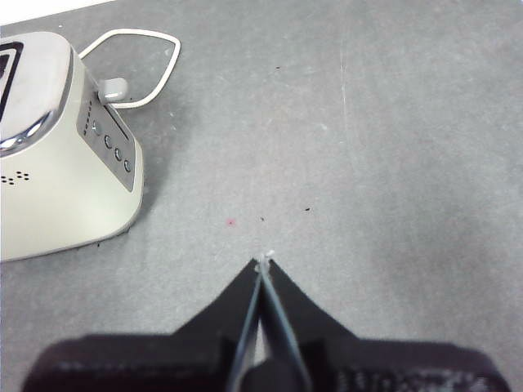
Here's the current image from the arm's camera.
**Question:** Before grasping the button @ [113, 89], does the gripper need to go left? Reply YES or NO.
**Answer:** YES

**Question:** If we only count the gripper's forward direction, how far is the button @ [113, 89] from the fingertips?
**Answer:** 25.8 centimeters

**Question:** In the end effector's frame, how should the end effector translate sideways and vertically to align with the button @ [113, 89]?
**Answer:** left by 15.0 centimeters; up by 3.8 centimeters

